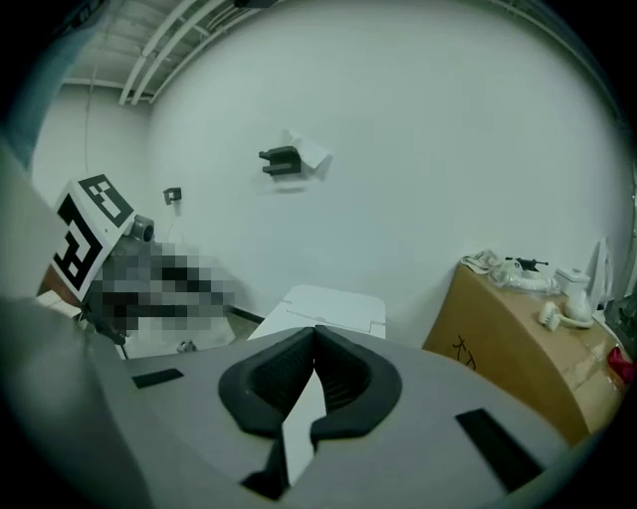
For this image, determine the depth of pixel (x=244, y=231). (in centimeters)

83.2 cm

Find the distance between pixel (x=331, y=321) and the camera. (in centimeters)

48.6 cm

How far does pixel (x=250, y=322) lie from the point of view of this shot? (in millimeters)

1039 mm

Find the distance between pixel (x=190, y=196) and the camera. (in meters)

0.928 m

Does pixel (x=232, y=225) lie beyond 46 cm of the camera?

yes

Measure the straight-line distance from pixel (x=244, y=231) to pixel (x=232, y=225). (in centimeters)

10.5 cm

